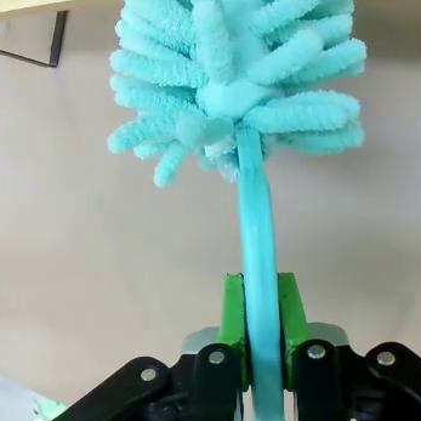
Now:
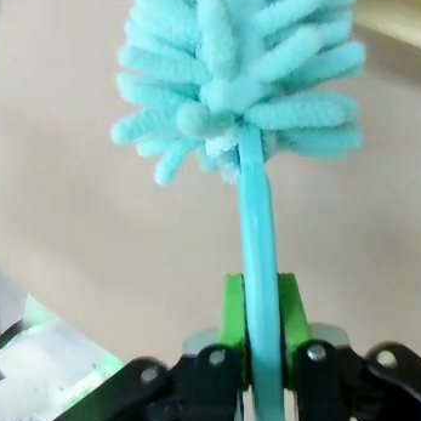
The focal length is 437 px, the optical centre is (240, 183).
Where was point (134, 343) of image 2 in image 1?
[33, 370]
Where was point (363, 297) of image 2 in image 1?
[195, 267]
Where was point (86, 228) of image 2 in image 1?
out of view
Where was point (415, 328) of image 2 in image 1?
hidden
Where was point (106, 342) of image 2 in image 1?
[13, 375]
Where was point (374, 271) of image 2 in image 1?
[196, 238]
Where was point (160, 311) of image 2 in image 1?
[42, 331]
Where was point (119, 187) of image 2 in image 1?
out of view
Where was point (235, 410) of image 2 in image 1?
on the gripper
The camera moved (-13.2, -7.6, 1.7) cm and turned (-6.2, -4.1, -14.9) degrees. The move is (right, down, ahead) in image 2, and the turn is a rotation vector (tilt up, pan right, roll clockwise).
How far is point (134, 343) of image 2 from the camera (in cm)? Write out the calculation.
In image 1: (33, 370)
Lens distortion: too large to triangulate
Estimated depth: about 45.8 cm
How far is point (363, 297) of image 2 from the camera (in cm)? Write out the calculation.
In image 1: (195, 267)
Lens distortion: too large to triangulate
Estimated depth: about 36.5 cm
